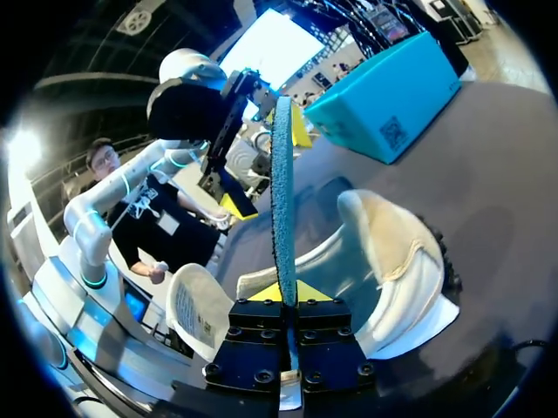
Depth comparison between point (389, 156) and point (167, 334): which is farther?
Point (167, 334).
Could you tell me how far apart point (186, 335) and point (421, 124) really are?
Approximately 15.3 inches.
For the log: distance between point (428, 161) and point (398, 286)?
Approximately 8.8 inches.
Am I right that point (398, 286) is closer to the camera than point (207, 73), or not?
Yes.
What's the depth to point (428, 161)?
Approximately 7.8 inches.
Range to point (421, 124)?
Approximately 9.1 inches.
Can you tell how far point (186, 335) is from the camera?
Approximately 2.6 inches.
